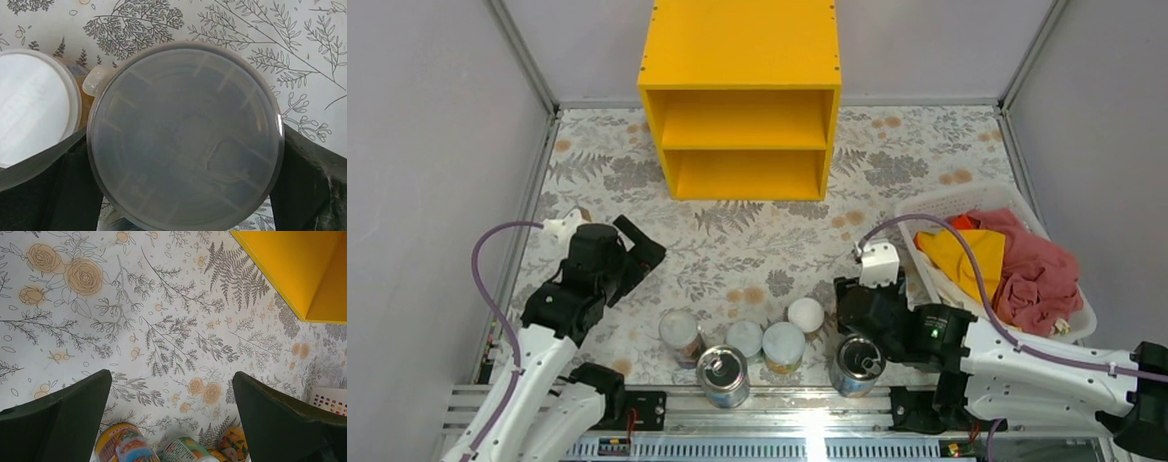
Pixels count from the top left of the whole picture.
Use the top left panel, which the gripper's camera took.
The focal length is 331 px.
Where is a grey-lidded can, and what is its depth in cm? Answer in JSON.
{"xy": [185, 137], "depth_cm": 11.0}
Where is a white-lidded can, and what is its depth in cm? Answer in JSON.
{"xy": [17, 107], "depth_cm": 17.6}
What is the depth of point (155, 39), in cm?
25.4
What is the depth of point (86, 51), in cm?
25.3
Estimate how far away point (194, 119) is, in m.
0.110
